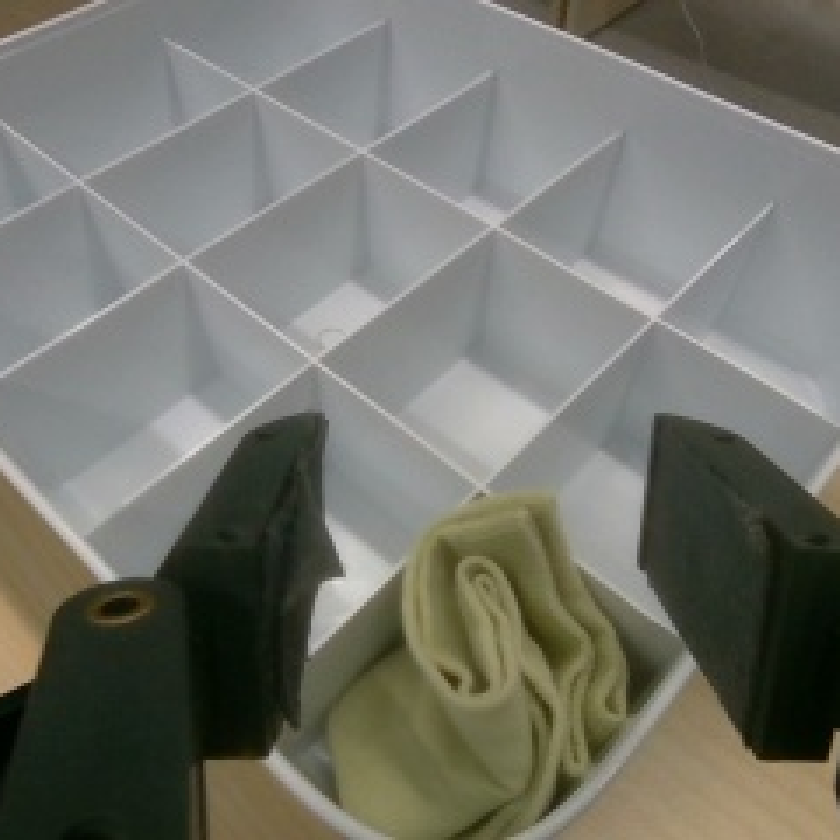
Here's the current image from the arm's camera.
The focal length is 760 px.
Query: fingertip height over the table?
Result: 0.128 metres
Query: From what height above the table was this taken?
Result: 0.223 metres
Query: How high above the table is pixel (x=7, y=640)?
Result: 0.000 metres
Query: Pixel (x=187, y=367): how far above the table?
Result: 0.016 metres
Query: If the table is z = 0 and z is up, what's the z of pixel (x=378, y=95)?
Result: 0.028 metres
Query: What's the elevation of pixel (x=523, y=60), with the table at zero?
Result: 0.064 metres
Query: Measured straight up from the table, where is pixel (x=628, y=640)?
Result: 0.046 metres
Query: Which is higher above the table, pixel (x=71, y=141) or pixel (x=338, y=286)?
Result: pixel (x=71, y=141)
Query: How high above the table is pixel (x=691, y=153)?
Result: 0.059 metres
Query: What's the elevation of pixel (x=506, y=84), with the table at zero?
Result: 0.053 metres
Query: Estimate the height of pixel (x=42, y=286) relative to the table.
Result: 0.026 metres
